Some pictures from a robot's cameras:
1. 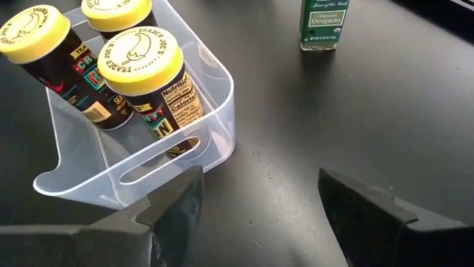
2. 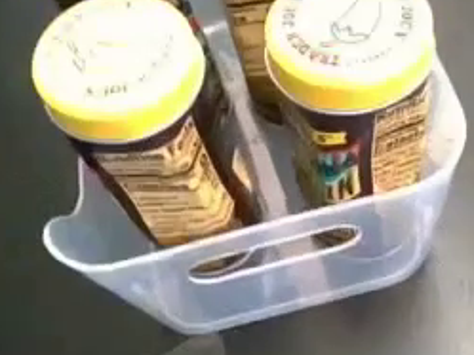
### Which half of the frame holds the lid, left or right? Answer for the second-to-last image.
left

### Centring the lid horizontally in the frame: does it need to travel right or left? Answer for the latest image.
right

